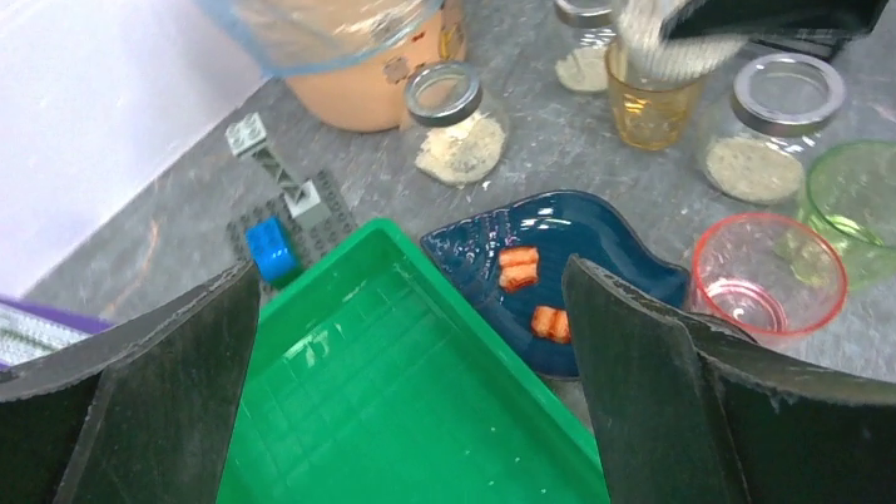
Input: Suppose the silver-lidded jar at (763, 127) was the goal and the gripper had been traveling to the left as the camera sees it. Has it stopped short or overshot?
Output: overshot
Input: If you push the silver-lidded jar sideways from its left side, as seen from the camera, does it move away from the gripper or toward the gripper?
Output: away from the gripper
